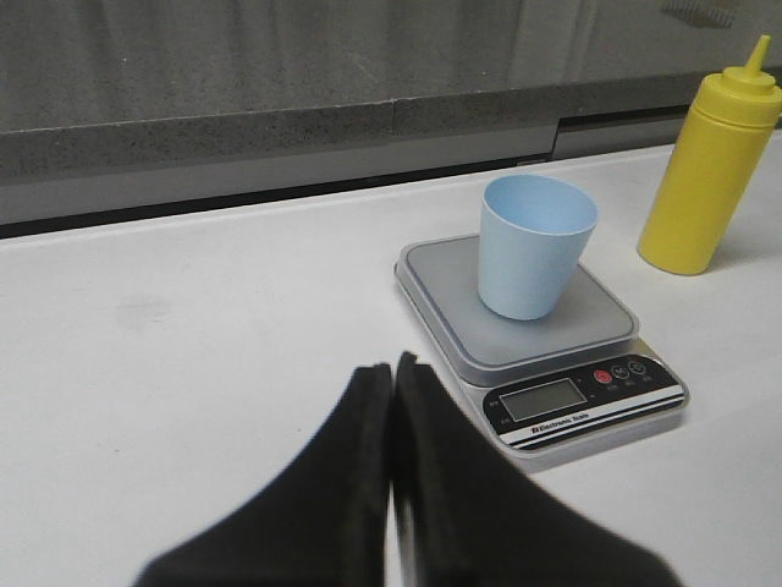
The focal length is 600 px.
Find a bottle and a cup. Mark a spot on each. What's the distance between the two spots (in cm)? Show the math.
Bottle: pixel (731, 119), depth ~ 43.9 cm
Cup: pixel (539, 220), depth ~ 43.0 cm
Difference across the image ~ 15.9 cm
Depth difference = 43.9 - 43.0 = 0.9 cm
Distance = sqrt(difference across the image**2 + depth difference**2) = sqrt(15.9**2 + 0.9**2) = 15.9 cm
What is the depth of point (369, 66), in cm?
65.1
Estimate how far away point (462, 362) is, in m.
0.397
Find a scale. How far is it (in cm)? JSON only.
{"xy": [563, 385], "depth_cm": 39.7}
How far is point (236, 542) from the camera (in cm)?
6.2
